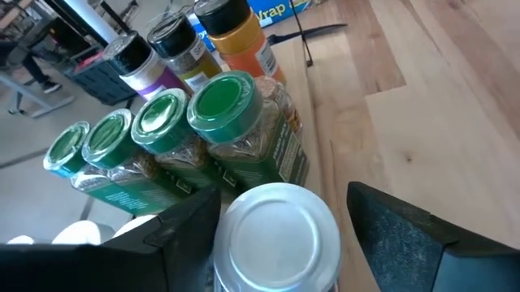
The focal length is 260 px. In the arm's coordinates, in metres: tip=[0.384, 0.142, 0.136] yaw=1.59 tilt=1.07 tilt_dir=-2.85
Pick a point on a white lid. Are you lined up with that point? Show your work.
White lid: pixel (244, 244)
Going straight down, the gripper lands at: (352, 268)
Offset right in the picture ≈ -0.007 m
Offset up in the picture ≈ -0.025 m, ignoring height (the point only appears above the landing spot because of the viewpoint)
Picture right, in the arm's axes = (cos(yaw), sin(yaw)) = (cos(1.59), sin(1.59)) = (-0.019, 1.000)
Picture up, in the arm's axes = (-sin(yaw), cos(yaw)) = (-1.000, -0.019)
Move = offset right × picture right + offset up × picture up = -0.007 × (-0.019, 1.000) + (-0.025) × (-1.000, -0.019) = (0.025, -0.007) m
Target = tip + move = (0.384, 0.142) + (0.025, -0.007) = (0.409, 0.135) m
Length of the move = √(0.025² + (-0.007)²) = 0.026 m
Lined up (within 0.02 m)? 0.026 ≥ 0.02, so no
